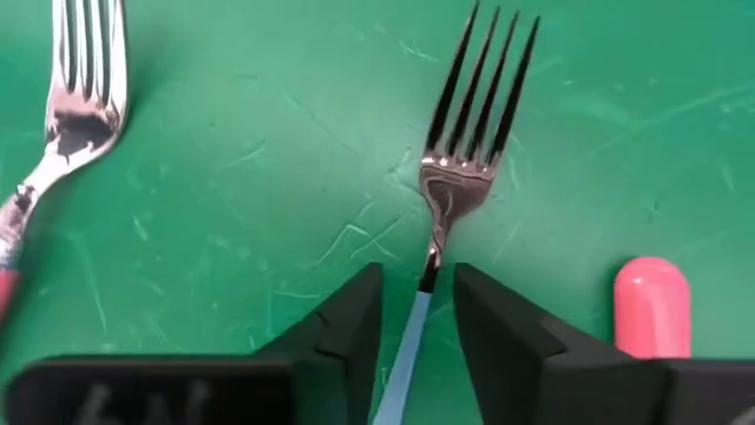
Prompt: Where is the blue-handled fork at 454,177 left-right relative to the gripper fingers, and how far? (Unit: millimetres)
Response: Something like 10 millimetres to the right.

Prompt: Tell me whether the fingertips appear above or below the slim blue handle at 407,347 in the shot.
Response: In the shot, the fingertips are above the slim blue handle at 407,347.

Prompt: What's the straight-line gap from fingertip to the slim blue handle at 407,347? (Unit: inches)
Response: Close to 0.8 inches.

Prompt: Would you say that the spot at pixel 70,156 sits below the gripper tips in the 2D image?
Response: No.

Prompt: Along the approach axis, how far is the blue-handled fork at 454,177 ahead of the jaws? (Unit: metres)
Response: 0.014 metres along the approach axis.

